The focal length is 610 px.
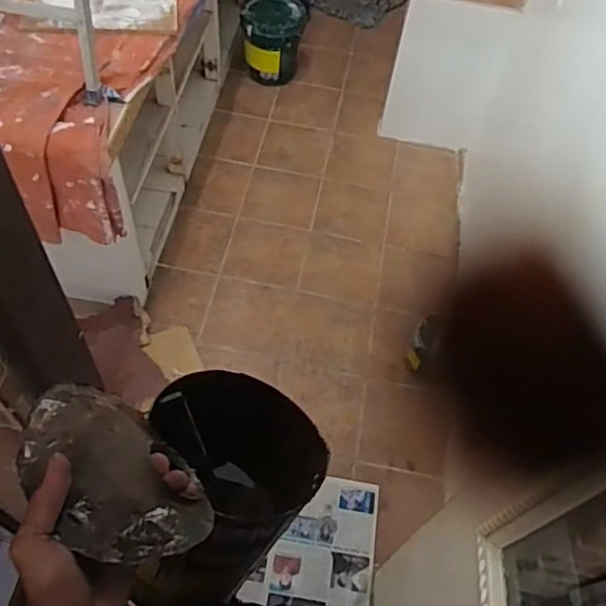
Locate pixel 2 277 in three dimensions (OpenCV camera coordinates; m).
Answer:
(-0.342, -0.029, 0.695)

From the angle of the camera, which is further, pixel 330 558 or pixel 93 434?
pixel 330 558

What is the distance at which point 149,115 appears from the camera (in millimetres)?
2193

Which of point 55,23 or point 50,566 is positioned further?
point 55,23

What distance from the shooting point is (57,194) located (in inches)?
68.89

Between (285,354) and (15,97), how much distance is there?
1258 mm

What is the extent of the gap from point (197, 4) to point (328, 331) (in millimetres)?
1321

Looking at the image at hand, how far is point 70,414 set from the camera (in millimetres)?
450

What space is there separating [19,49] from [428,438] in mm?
1894

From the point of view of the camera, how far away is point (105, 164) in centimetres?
172.9

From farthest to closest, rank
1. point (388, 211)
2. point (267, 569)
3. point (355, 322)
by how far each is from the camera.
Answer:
point (388, 211), point (355, 322), point (267, 569)

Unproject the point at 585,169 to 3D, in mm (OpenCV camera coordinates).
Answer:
(797, -375, 1721)

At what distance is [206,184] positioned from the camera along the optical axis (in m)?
2.815

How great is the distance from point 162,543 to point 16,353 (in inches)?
17.98

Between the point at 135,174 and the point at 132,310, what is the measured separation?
0.505 m

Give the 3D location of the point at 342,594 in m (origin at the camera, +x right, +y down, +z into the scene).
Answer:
(0.121, 0.902, 1.886)

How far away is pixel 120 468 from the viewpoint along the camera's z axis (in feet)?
1.439

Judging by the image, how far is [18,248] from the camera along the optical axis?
2.289 feet

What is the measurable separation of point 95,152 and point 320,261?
1.153 metres

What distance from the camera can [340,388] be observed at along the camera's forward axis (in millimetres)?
2256

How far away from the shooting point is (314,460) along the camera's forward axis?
22.91 inches

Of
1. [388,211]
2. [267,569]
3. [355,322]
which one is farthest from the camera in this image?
[388,211]

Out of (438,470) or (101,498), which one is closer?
(101,498)
